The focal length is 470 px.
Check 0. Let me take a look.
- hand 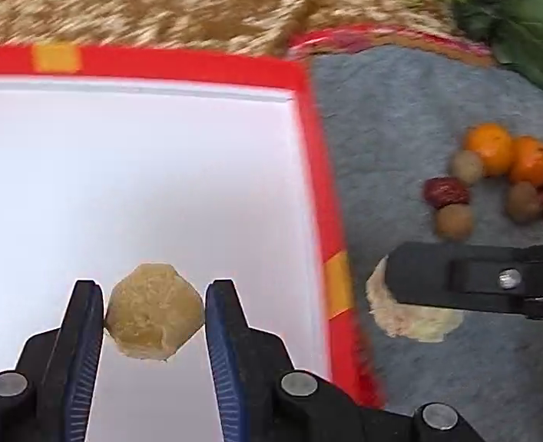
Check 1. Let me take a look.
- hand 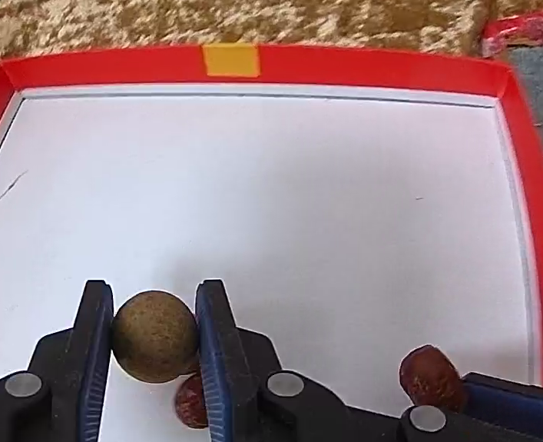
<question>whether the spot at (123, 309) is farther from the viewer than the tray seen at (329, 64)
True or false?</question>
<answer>False.</answer>
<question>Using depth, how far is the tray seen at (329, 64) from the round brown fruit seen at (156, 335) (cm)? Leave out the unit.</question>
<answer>15.1</answer>
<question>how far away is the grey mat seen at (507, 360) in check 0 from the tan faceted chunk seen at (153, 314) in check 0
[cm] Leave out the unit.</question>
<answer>19.5</answer>
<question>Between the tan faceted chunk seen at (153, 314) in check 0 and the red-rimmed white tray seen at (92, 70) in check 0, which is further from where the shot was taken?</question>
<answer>red-rimmed white tray</answer>
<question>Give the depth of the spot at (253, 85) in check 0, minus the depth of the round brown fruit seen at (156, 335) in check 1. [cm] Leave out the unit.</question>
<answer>15.4</answer>
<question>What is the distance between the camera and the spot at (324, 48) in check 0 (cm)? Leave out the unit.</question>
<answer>29.9</answer>
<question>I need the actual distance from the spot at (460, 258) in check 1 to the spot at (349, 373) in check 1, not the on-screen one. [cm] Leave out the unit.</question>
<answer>6.5</answer>
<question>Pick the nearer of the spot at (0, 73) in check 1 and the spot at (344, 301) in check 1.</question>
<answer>spot at (344, 301) in check 1</answer>
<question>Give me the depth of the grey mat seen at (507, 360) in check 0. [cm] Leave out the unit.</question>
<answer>22.0</answer>
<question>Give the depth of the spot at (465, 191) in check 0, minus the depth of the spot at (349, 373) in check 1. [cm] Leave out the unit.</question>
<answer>9.7</answer>
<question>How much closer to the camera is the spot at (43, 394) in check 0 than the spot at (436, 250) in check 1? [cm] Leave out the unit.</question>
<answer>11.2</answer>
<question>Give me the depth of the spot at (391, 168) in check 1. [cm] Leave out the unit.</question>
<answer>20.4</answer>
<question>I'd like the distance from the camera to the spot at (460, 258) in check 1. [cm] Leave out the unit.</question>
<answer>18.4</answer>
